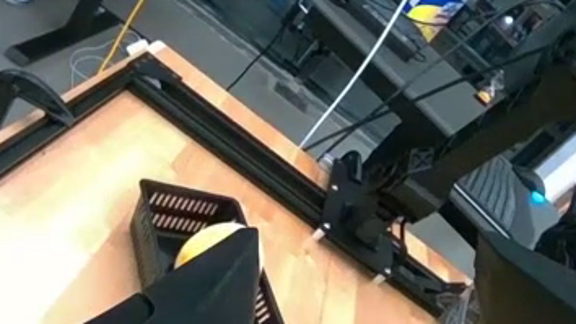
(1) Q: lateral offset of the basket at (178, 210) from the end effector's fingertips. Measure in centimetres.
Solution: 14.8 centimeters to the left.
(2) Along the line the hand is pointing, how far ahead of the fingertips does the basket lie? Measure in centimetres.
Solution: 37.7 centimeters.
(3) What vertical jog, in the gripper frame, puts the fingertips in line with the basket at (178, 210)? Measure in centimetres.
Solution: 17.0 centimeters down.
